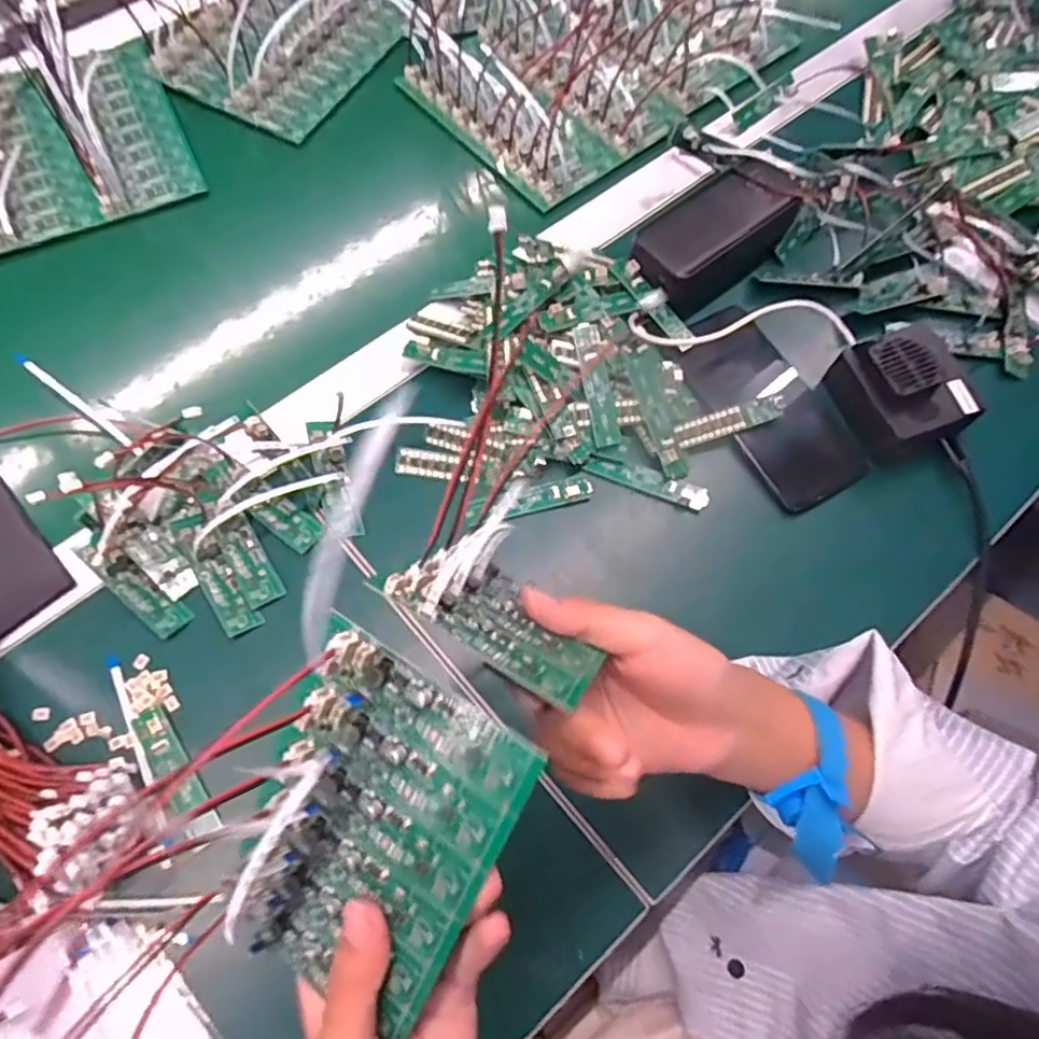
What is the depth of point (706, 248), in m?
0.490
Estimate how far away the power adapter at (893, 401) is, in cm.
46.6
